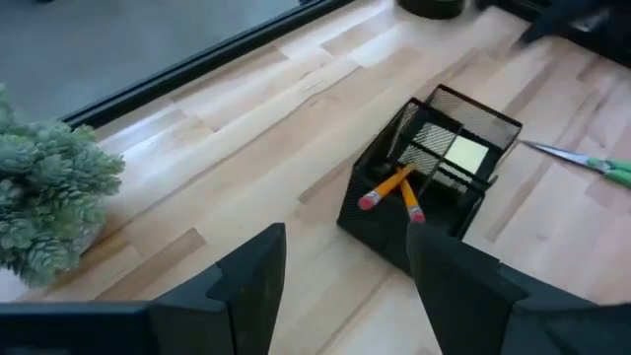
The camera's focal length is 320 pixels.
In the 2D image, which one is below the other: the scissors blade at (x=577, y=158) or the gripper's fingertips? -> The gripper's fingertips.
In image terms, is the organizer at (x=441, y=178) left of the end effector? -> Nope.
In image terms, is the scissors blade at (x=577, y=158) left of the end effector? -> Nope.
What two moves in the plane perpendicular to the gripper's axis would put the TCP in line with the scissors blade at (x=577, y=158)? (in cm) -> 30.8 cm right, then 5.1 cm down.
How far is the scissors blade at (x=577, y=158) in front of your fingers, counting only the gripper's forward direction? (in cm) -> 27.9 cm.
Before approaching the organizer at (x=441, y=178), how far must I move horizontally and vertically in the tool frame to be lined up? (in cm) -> 12.1 cm right, then 6.0 cm down.
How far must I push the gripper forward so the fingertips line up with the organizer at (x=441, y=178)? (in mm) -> 226 mm.
